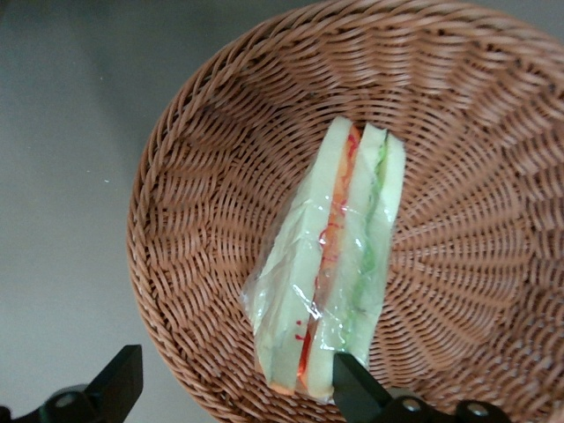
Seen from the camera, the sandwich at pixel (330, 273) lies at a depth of 161 millimeters.
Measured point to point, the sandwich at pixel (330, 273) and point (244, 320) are 129 millimeters apart.
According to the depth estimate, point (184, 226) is 240 millimeters from the camera.
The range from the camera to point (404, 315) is 245 millimeters.
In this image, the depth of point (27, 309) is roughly 315 millimeters.
